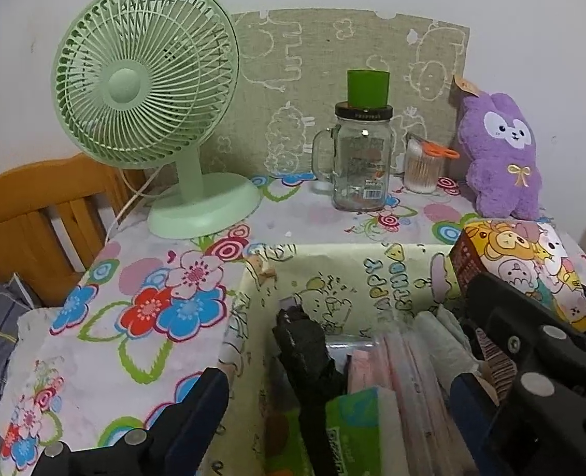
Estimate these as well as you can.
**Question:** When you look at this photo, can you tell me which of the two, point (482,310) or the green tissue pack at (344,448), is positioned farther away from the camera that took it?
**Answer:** the green tissue pack at (344,448)

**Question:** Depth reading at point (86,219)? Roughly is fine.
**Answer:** 569 mm

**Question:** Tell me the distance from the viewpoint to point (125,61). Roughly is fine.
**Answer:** 240 mm

